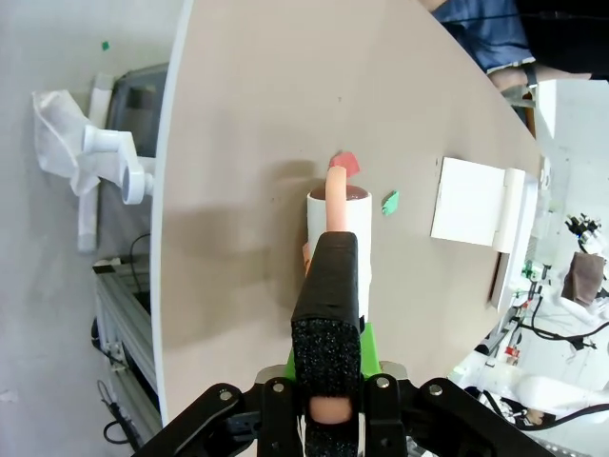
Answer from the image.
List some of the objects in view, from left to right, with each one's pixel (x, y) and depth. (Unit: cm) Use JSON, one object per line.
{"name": "red paper scrap", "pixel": [347, 160], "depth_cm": 27.5}
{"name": "white cup", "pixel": [359, 210], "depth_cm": 21.3}
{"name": "green paper scrap", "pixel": [389, 207], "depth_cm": 33.2}
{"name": "brown cloth", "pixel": [582, 282], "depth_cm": 80.8}

